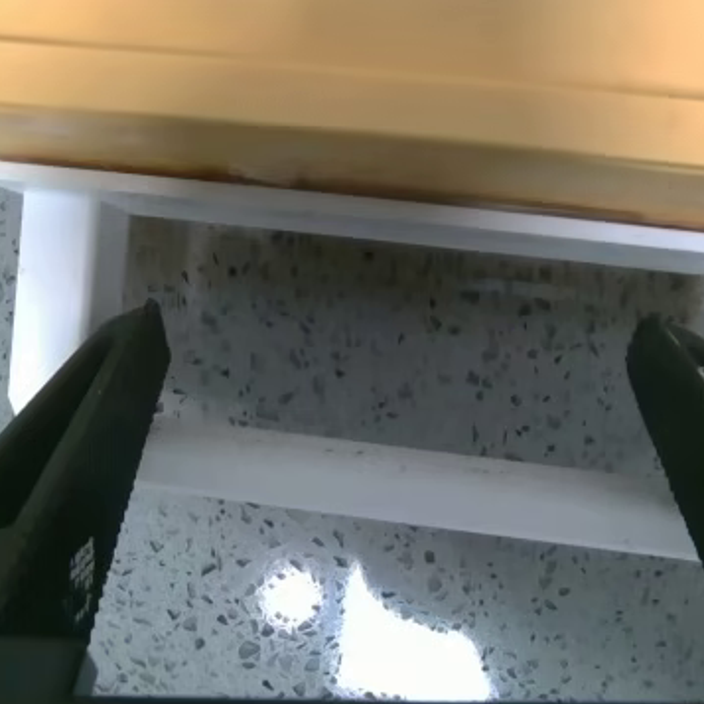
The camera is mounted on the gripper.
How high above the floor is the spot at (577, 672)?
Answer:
Its height is 0.0 centimeters.
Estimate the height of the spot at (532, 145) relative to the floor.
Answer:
Its height is 7.8 centimeters.
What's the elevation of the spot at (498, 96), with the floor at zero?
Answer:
Its height is 7.8 centimeters.
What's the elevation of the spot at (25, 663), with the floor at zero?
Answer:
It's 9.8 centimeters up.
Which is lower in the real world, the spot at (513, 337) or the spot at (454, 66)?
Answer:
The spot at (513, 337) is lower.
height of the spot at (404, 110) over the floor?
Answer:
It's 7.8 centimeters up.
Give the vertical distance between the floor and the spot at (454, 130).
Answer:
Its height is 7.8 centimeters.
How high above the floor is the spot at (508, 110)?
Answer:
Its height is 7.8 centimeters.
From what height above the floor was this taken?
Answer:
It's 15.7 centimeters up.
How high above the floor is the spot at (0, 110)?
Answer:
It's 7.6 centimeters up.
